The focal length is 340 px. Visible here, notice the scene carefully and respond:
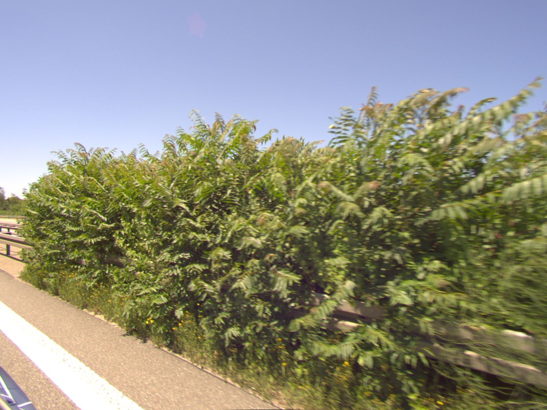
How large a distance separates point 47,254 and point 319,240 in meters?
11.9

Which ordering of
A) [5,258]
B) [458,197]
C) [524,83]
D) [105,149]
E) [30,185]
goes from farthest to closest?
1. [5,258]
2. [30,185]
3. [105,149]
4. [458,197]
5. [524,83]

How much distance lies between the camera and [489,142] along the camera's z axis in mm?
2256

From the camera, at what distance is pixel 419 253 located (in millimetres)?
2259

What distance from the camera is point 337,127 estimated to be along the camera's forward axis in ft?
11.6

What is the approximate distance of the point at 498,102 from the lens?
8.34 feet

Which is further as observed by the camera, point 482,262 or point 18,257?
point 18,257

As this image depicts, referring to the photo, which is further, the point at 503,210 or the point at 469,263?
the point at 503,210

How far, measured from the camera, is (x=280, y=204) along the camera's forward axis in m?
3.48

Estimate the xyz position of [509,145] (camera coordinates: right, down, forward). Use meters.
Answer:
(1.37, -0.34, 2.00)

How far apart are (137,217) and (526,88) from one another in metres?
4.92

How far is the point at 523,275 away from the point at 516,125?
904 mm

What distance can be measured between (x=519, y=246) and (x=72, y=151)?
629cm

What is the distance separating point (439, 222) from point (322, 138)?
1255 mm

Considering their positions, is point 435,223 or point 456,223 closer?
point 456,223

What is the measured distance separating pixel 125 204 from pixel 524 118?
15.9ft

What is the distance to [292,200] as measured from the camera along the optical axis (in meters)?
3.75

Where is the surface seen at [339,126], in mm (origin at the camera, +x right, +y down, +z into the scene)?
(680, -780, 3520)

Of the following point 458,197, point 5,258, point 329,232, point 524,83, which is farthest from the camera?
point 5,258

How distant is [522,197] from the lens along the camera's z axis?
2038 mm

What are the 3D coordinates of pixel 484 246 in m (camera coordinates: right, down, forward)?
(1.37, 0.26, 2.25)

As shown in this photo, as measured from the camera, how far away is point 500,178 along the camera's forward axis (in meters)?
2.21

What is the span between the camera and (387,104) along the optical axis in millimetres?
3123
